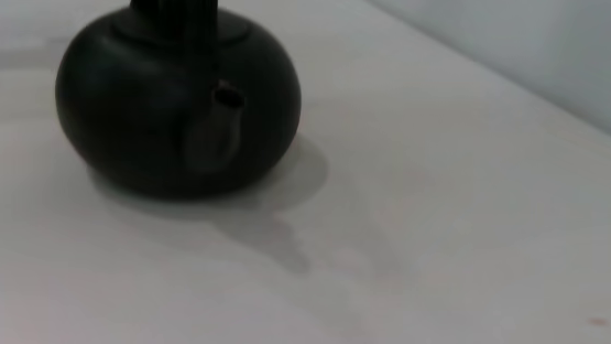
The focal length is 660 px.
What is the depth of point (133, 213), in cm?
34.7
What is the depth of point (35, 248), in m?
0.316
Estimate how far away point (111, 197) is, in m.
0.358
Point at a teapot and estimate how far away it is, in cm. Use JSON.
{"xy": [178, 97], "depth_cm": 31.5}
